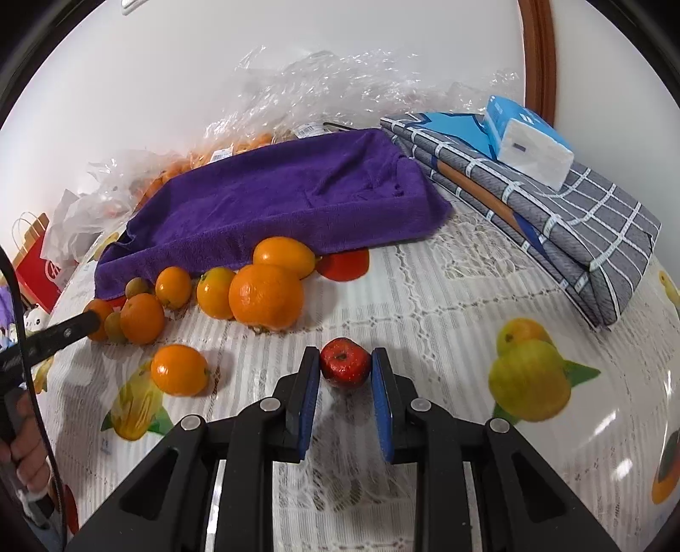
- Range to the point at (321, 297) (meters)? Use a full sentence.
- The point at (321, 297) is at a depth of 0.167 m.
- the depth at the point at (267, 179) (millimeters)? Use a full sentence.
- The range from the camera to the point at (267, 179) is 301 mm.
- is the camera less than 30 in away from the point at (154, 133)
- Yes.
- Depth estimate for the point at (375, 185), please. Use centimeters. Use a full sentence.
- In this image, the depth of the point at (375, 185) is roughly 23.2 cm.
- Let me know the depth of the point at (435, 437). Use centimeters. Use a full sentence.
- Looking through the camera, the point at (435, 437) is about 6.0 cm away.
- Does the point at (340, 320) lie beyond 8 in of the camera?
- No.
